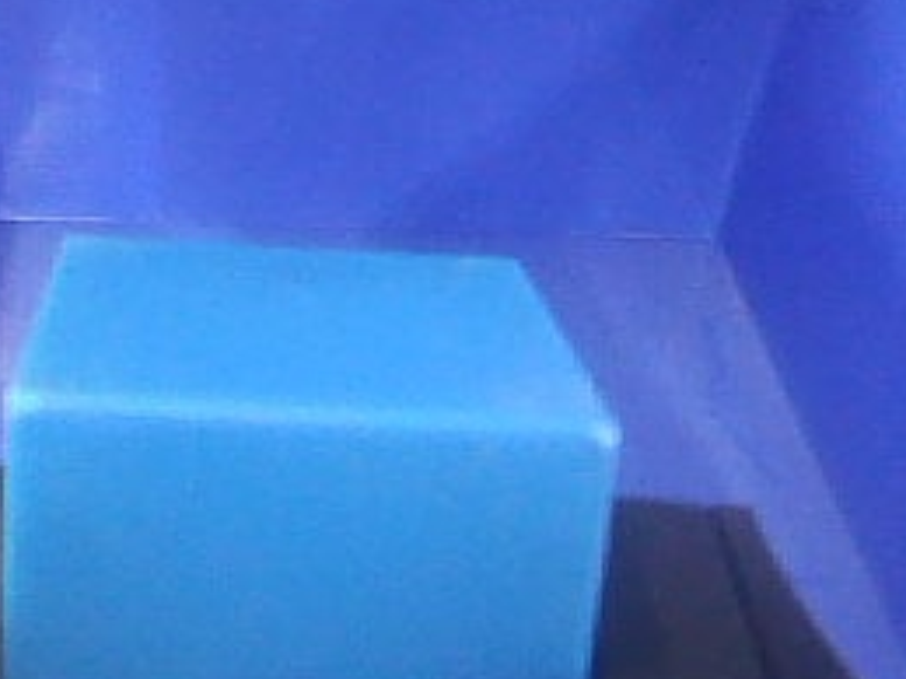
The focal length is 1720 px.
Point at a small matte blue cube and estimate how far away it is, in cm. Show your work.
Pixel: (309, 484)
Endpoints: (5, 580), (596, 605)
Size in the image = √((596 − 5)² + (605 − 580)²) = 592 px
True size ≈ 3.3 cm
Distance from the camera = focal length × true size ÷ size in the image = 1720 × 3.3 ÷ 592 = 9.6 cm
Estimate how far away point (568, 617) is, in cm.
9.7
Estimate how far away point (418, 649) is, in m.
0.098
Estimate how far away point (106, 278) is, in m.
0.111
